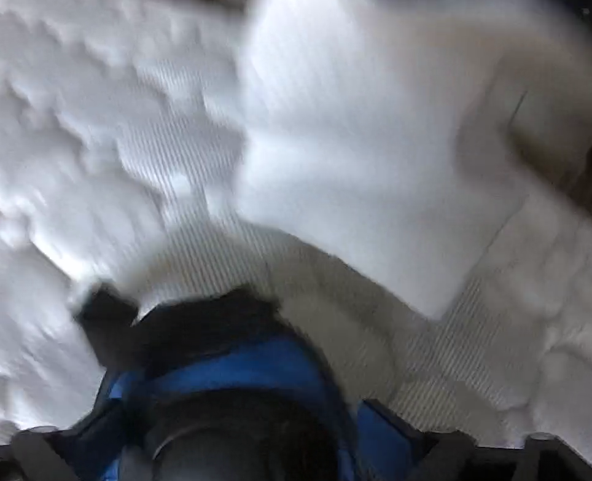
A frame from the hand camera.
Could you estimate how far pixel x=572, y=328 is from the camera (meters)? Answer in JSON. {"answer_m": 0.235}
Estimate the camera's range to pixel x=575, y=337. Report lengths in meters. Answer in JSON. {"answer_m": 0.231}
How far is pixel x=438, y=346 away from pixel x=3, y=24 (meters)? Answer in JSON. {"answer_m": 0.455}
Work out which of pixel x=118, y=233 and pixel x=3, y=24 is closer to the camera. Answer in JSON. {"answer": "pixel x=118, y=233"}
From the camera, how far is pixel x=438, y=346 (meters)? Answer in JSON. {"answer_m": 0.213}
Out of pixel x=525, y=268 and pixel x=506, y=395, which one is the farther away? Answer in JSON. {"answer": "pixel x=525, y=268"}
